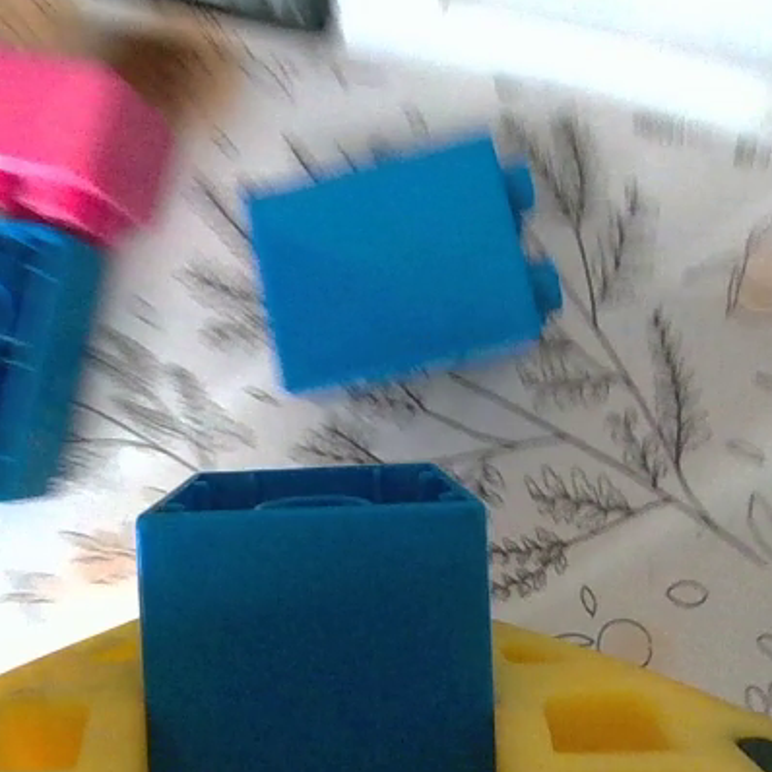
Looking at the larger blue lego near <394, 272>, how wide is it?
Something like 3.8 cm.

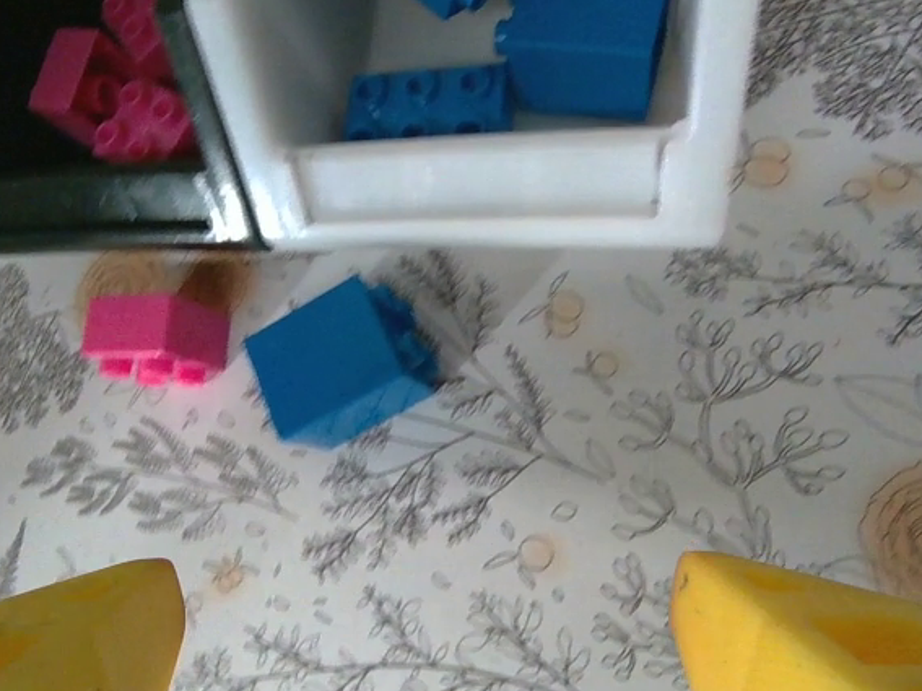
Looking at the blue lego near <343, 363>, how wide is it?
Something like 4.7 cm.

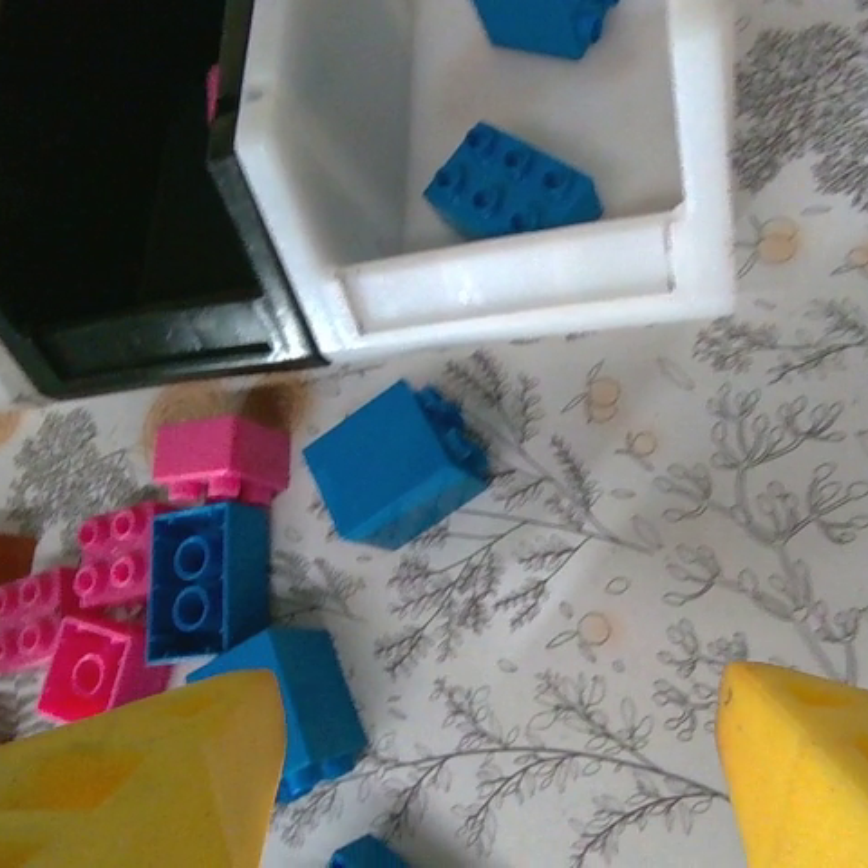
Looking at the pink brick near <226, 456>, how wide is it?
Something like 2.6 cm.

